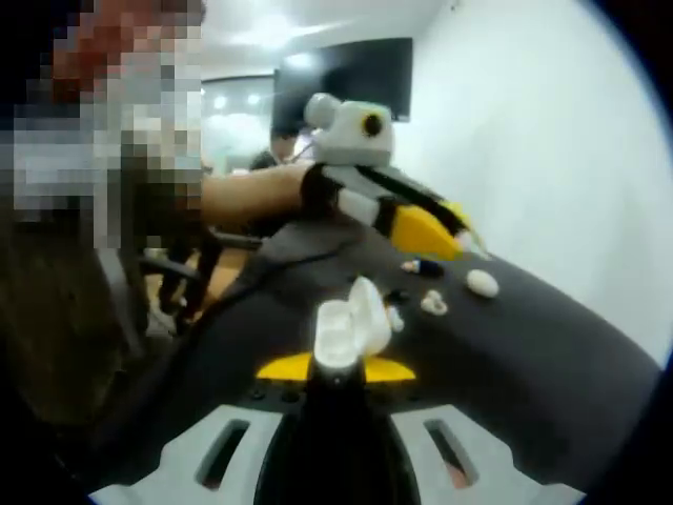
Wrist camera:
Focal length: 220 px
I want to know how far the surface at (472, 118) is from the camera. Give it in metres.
0.754

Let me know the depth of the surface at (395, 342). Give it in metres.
0.157

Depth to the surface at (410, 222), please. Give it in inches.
5.5

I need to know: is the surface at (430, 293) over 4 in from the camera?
yes

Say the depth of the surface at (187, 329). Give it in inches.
5.1

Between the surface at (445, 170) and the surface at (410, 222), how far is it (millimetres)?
1138

